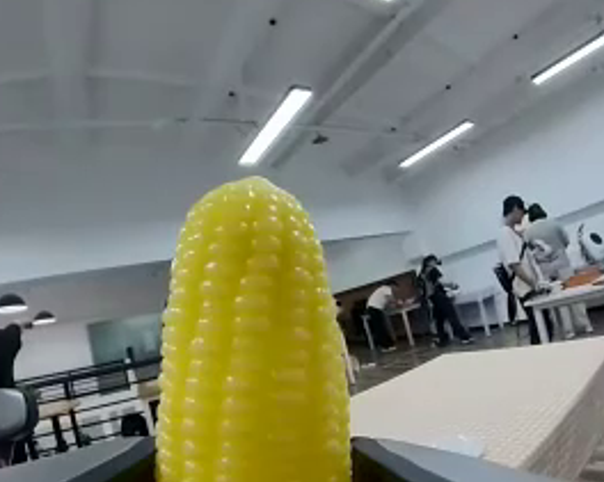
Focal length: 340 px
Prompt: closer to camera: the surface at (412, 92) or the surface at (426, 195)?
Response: The surface at (412, 92)

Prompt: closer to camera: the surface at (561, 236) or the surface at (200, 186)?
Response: The surface at (561, 236)

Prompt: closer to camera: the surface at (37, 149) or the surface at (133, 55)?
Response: The surface at (133, 55)

